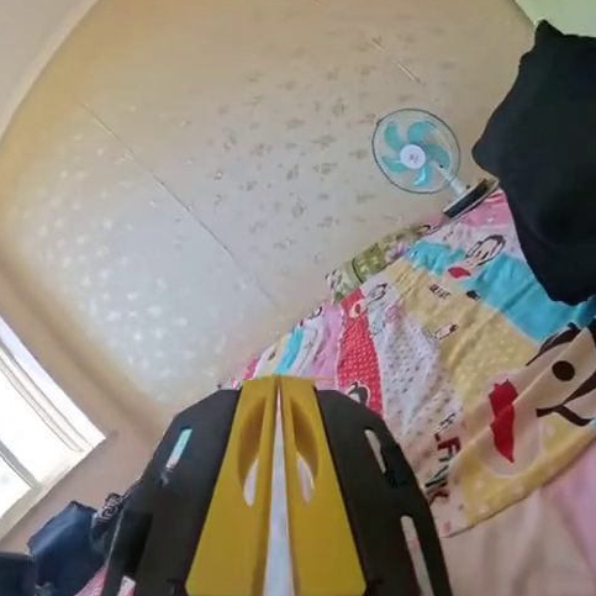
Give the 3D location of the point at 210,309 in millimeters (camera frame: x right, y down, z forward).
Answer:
(-483, 50, 1890)

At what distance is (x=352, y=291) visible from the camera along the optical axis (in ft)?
5.008

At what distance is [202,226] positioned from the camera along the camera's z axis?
5.955ft

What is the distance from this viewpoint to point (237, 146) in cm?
172.0

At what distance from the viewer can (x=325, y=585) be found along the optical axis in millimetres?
49

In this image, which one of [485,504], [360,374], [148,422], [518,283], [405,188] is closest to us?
[485,504]

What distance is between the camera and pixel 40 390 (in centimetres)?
182.6

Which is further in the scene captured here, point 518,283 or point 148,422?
point 148,422

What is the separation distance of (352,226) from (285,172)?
418mm

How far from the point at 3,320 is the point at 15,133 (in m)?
1.338

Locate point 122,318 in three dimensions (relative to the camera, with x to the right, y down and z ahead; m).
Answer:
(-1.080, 0.087, 1.989)

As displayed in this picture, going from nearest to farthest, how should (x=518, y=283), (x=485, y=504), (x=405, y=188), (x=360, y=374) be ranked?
(x=485, y=504) → (x=518, y=283) → (x=360, y=374) → (x=405, y=188)

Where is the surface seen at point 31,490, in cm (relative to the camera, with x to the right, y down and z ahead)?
(-150.5, 97.5, 135.4)

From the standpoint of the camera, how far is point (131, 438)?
1.927 meters

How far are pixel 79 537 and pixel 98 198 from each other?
6.049 ft

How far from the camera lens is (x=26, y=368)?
183.4cm

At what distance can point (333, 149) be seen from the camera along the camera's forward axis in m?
1.656

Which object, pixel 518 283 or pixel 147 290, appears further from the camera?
pixel 147 290

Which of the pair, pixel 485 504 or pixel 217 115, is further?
pixel 217 115

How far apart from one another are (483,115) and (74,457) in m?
2.926

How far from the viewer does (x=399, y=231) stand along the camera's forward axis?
5.182 feet

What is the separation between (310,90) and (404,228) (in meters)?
0.819

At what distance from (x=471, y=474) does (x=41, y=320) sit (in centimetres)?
269.7
